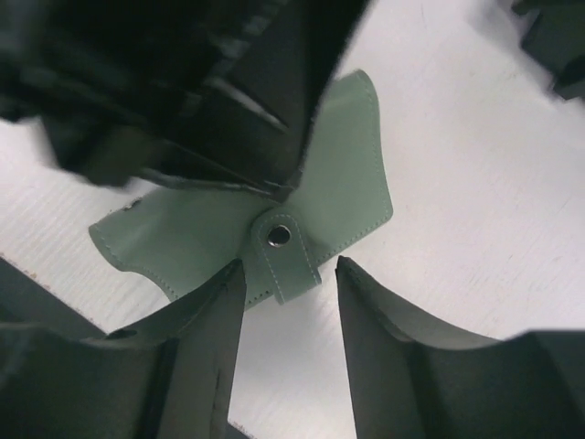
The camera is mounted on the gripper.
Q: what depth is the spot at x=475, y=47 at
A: 185 millimetres
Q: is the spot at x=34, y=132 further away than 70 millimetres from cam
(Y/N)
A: Y
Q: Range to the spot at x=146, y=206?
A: 115 millimetres
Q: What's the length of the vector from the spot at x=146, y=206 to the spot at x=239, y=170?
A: 39 millimetres
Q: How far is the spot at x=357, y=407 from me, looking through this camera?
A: 98 millimetres
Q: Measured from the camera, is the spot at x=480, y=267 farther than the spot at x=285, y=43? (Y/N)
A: Y
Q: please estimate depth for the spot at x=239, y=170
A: 95 millimetres
